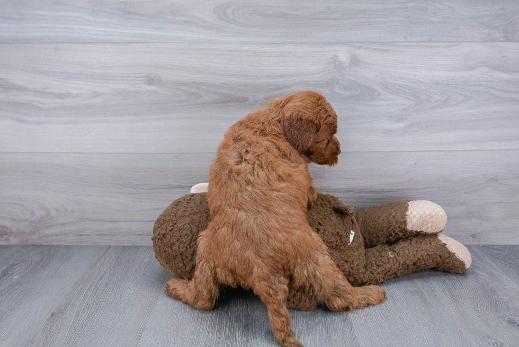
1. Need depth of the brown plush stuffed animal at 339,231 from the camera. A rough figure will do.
~76 cm
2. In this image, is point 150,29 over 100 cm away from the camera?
nope
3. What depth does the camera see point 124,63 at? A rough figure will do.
~86 cm
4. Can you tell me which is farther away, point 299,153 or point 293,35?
point 293,35
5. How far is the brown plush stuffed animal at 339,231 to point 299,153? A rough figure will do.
~15 cm
